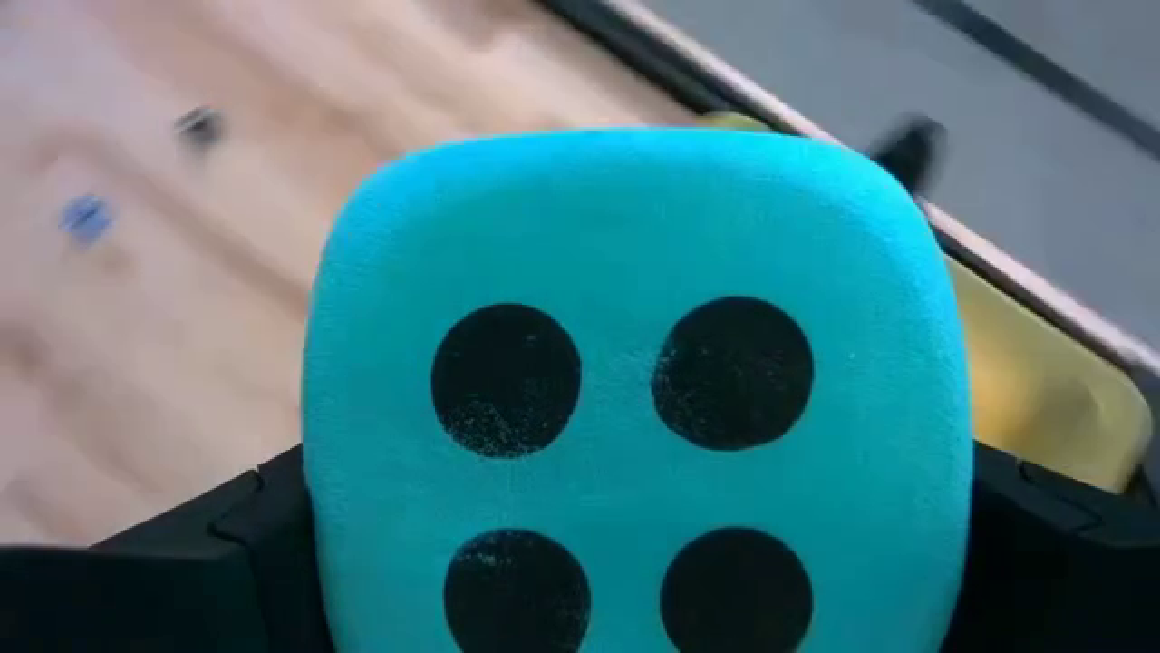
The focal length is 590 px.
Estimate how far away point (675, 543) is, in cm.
6.8
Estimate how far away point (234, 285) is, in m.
0.331
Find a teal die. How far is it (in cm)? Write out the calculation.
Location: (633, 392)
Endpoints: (305, 390), (968, 390)
Size in pixels = 968 - 305 = 663 px
Real size ≈ 7.6 cm
Distance from the camera = focal length * real size / size in pixels = 590 * 7.6 / 663 = 6.8 cm
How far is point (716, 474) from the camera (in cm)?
6.7
